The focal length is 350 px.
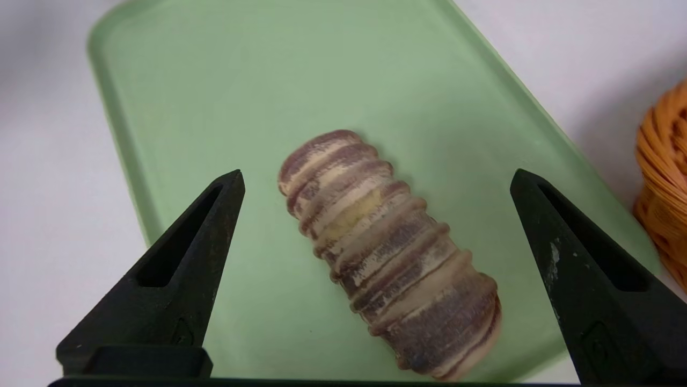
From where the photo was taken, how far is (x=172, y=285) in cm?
7.3

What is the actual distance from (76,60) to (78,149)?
89 millimetres

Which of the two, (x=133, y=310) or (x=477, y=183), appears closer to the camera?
(x=133, y=310)

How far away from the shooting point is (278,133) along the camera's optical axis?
0.251 m

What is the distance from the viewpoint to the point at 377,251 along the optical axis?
178 millimetres

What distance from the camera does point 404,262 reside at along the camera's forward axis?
172 mm

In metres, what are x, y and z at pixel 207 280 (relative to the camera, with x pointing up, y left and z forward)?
(-0.022, 0.035, 0.088)

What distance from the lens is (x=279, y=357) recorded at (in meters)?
0.204

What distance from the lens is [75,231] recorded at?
24.6 centimetres

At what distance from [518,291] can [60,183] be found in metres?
0.327

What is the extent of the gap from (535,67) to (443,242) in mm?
160

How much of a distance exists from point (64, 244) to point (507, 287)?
0.976ft

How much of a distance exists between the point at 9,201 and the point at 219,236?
0.270 meters

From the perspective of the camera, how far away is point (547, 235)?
94 mm

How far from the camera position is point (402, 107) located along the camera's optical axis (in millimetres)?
247

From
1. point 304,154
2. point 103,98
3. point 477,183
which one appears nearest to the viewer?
point 304,154

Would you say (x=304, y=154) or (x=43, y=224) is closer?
(x=304, y=154)

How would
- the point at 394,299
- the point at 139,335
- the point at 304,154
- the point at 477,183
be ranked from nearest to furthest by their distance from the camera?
1. the point at 139,335
2. the point at 394,299
3. the point at 304,154
4. the point at 477,183

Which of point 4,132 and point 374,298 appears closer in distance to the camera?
point 374,298

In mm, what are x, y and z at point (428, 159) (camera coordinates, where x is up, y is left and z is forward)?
(24, -54, 233)

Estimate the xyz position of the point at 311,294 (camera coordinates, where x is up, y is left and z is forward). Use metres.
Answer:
(-0.061, 0.021, 0.213)

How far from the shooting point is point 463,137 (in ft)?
0.771

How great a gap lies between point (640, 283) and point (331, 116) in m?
0.206
